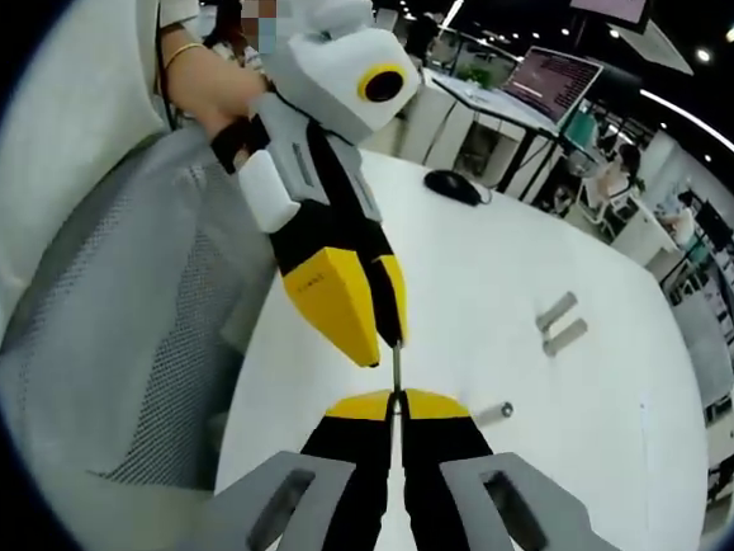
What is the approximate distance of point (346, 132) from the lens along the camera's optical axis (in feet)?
0.48

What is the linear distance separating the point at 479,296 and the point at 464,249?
8.2 centimetres

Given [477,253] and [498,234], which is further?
[498,234]

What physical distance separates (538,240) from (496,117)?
275 millimetres

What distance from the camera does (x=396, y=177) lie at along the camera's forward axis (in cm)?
45.2

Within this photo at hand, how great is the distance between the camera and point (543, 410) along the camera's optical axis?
0.723 feet

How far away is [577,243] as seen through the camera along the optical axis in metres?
0.49

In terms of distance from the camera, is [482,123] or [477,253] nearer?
[477,253]

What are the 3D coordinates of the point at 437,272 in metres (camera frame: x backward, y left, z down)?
(-0.322, -0.087, -0.004)

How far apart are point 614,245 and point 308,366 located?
3635 mm

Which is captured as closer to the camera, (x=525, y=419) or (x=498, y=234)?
(x=525, y=419)

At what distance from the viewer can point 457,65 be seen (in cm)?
293.0

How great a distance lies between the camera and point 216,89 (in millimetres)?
114

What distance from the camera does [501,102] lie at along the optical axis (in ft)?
1.81

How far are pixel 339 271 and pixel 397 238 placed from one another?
0.848ft

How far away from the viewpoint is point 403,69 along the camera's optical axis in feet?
0.37

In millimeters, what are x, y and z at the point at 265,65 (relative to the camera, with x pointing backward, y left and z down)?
(-105, 58, -112)
